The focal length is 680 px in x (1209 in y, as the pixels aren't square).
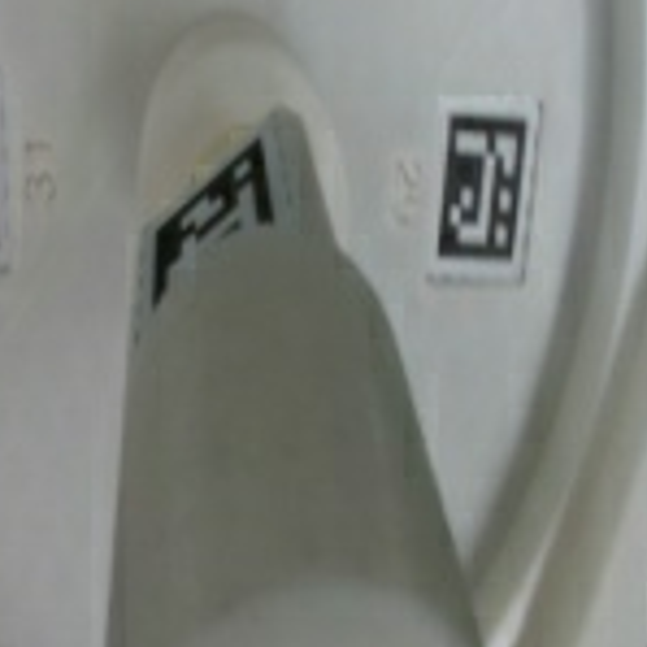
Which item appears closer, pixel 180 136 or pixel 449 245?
pixel 180 136

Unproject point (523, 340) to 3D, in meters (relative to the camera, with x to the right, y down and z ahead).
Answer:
(0.051, 0.003, 0.181)

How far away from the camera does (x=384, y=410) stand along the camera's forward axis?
2.91 inches

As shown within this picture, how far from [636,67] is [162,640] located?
5.61 inches

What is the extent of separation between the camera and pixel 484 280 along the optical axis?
175 mm

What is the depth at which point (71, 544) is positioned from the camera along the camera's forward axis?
165mm

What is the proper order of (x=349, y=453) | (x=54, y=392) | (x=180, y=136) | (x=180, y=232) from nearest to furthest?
(x=349, y=453) < (x=180, y=232) < (x=180, y=136) < (x=54, y=392)

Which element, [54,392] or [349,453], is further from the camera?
[54,392]

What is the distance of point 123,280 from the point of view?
156 millimetres

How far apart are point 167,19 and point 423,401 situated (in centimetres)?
8.3

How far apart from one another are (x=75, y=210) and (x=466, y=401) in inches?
3.96

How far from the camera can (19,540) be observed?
6.35 inches

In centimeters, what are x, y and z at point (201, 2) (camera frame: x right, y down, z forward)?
(-2.6, -3.9, 14.8)

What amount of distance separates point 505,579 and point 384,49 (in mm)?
85

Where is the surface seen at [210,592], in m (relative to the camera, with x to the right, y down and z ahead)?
(-0.010, 0.013, 0.058)

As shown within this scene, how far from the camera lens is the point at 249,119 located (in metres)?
0.128

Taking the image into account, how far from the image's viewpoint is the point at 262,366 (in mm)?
72

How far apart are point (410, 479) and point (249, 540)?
0.018 metres

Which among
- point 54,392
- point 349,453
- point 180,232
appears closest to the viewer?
point 349,453

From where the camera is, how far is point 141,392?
3.23 inches

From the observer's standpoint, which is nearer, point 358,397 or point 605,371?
point 358,397

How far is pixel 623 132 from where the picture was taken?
0.168 meters
